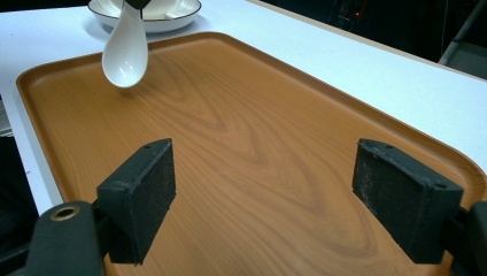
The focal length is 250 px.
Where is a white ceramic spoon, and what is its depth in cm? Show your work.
Location: (125, 54)
Edges: (113, 84), (142, 20)
Span in the image = sqrt((142 - 113)^2 + (84 - 20)^2) = 70 px
Real span: about 6.8 cm
Distance = focal length * real span / span in the image = 250 * 6.8 / 70 = 24.3 cm
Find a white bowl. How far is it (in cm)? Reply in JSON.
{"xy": [160, 23], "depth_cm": 36.3}
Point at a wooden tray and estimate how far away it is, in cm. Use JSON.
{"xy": [268, 216], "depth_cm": 16.1}
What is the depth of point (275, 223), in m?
0.158
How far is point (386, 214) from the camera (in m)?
0.081
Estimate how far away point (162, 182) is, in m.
0.084
